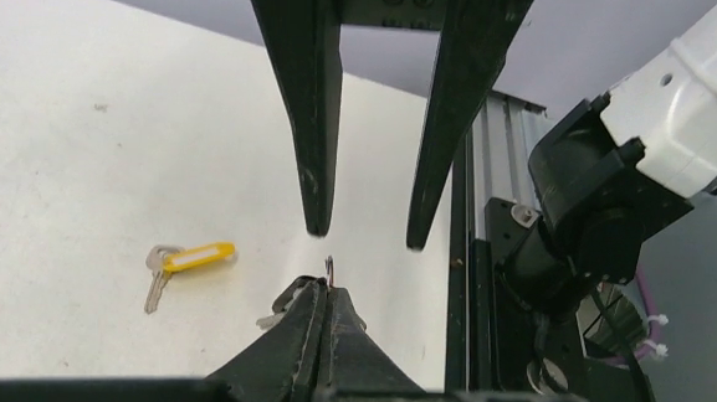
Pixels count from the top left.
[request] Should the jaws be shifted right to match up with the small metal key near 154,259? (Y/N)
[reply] N
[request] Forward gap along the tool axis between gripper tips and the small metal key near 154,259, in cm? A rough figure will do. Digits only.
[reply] 11
